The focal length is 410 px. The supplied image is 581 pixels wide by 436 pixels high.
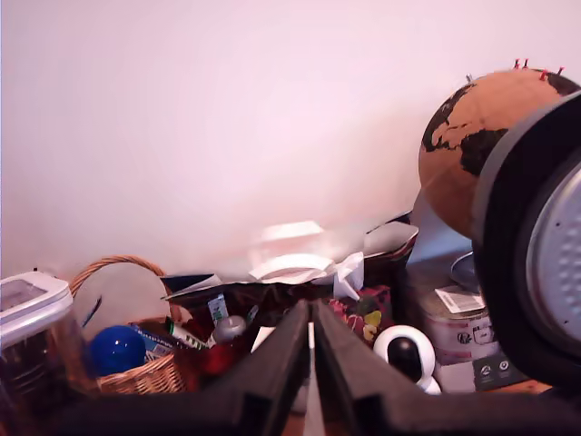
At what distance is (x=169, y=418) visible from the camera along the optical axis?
5.4 centimetres

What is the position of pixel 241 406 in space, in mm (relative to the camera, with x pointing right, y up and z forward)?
(-7, -26, 56)

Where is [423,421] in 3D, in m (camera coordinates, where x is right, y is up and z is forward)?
(0.016, -0.026, 0.052)

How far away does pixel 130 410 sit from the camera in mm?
56

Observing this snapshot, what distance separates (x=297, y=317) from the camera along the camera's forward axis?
0.116 m

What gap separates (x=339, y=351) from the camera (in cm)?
9.5

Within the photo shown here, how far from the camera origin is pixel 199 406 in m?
0.056

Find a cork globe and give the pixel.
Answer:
(458, 155)

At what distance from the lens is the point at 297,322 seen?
0.112 meters

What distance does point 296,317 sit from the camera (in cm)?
11.6

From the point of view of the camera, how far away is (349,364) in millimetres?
89

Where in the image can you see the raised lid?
[503,272]
